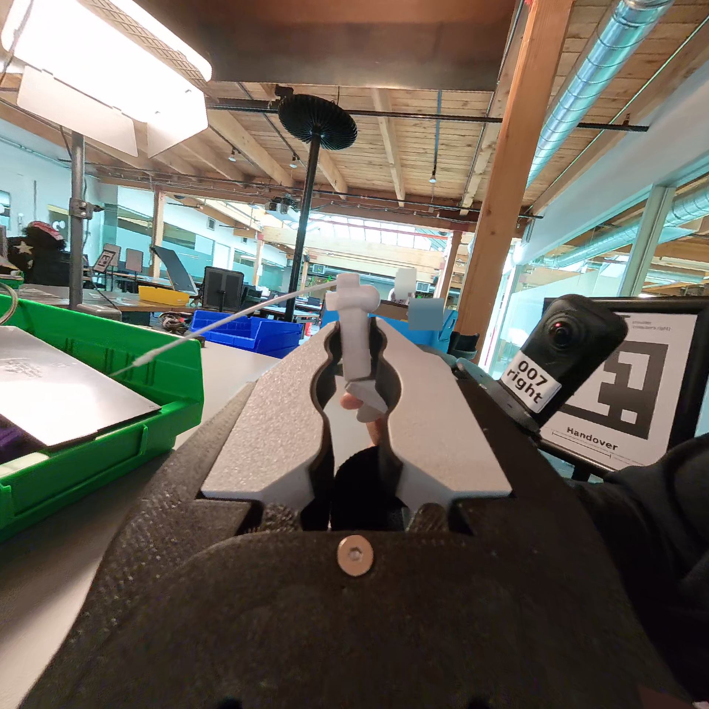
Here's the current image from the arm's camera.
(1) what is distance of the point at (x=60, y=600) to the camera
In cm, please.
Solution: 14.0 centimeters
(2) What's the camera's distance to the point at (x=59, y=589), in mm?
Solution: 144 millimeters
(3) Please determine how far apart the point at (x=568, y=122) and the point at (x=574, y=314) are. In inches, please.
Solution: 115.4 inches
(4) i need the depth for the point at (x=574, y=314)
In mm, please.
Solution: 191 millimeters
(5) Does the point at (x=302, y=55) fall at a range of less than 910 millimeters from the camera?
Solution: no
